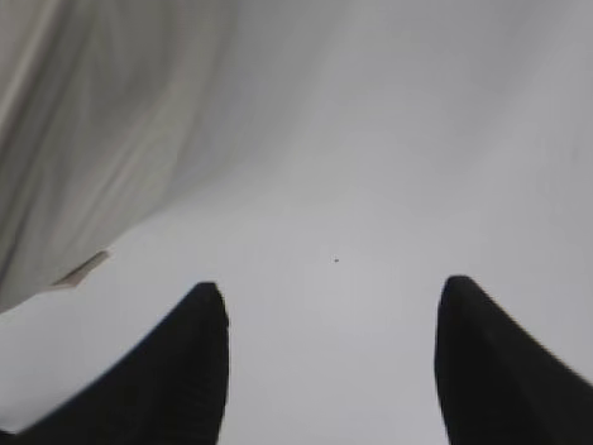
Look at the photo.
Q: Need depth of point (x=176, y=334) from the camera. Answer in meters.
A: About 0.098m from the camera.
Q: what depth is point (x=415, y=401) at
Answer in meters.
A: 0.278m from the camera.
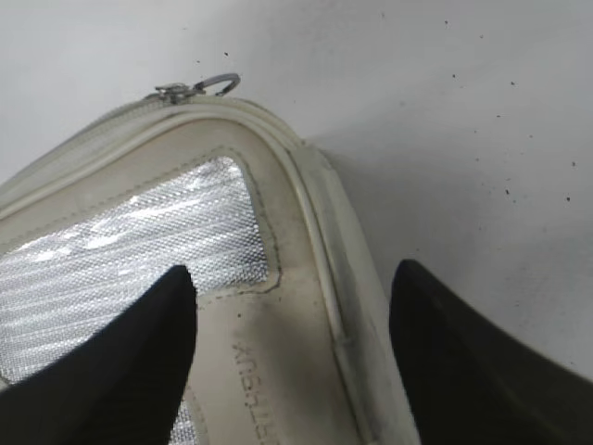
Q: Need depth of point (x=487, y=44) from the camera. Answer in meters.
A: About 0.239m from the camera.
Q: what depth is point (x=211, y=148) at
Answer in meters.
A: 0.147m from the camera.
